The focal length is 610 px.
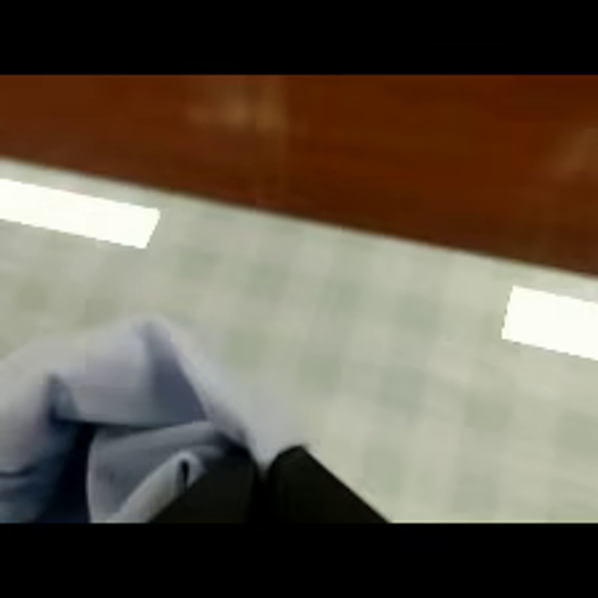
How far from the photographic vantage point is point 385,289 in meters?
0.632

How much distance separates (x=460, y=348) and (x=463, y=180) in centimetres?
19.7

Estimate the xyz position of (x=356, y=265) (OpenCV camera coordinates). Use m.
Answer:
(0.103, -0.071, 0.649)

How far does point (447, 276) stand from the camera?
634mm

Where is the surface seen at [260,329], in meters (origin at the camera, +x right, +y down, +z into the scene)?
(0.001, -0.003, 0.622)

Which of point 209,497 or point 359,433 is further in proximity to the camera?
point 359,433

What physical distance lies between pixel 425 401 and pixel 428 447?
0.044 meters

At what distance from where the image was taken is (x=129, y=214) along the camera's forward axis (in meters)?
0.716

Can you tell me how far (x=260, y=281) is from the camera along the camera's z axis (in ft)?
2.135

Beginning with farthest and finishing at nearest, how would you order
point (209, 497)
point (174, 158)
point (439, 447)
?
point (174, 158) → point (439, 447) → point (209, 497)

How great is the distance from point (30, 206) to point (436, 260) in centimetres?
47.3

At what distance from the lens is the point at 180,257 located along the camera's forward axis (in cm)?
67.5

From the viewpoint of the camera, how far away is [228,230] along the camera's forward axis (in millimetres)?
690

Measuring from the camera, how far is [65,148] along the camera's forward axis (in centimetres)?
75.6

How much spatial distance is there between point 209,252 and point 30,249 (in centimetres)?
20.6

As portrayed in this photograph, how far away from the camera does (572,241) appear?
2.176 feet

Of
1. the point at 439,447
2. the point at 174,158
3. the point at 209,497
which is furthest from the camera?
the point at 174,158

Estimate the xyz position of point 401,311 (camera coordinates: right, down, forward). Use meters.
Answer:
(0.144, -0.022, 0.619)

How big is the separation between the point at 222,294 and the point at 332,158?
0.202 metres

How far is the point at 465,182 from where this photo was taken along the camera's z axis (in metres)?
0.667

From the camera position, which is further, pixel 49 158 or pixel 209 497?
pixel 49 158

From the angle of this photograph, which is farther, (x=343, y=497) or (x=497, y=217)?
(x=497, y=217)

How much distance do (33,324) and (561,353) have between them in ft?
1.739
